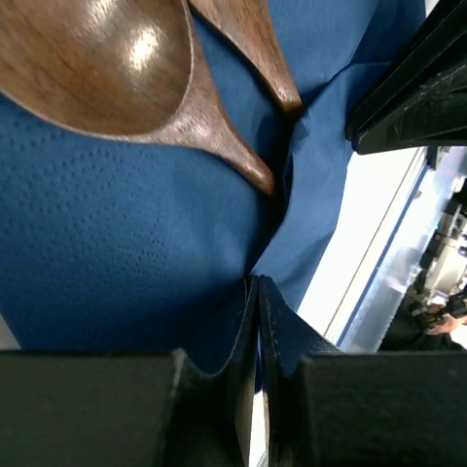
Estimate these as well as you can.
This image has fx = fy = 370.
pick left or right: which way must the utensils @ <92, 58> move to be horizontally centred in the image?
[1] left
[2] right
[2] right
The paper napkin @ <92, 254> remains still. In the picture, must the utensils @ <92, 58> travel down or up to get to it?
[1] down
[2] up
[1] down
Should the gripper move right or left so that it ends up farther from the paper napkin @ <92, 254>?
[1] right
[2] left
[1] right
